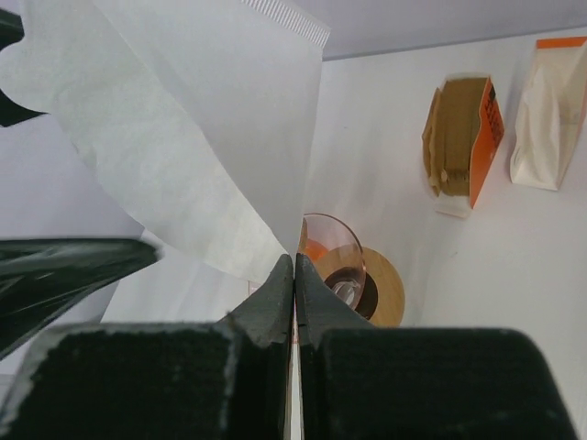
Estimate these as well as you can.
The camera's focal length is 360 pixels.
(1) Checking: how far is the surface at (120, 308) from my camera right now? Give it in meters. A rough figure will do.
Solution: Roughly 0.79 meters
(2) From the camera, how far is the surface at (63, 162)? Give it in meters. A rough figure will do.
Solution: Roughly 0.74 meters
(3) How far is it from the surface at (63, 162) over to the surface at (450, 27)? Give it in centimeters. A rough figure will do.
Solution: Roughly 80 centimeters
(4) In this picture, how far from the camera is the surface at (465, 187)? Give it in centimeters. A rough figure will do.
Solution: Roughly 49 centimeters
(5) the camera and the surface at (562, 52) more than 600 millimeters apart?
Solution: No
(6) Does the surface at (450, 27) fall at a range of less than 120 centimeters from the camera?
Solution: Yes
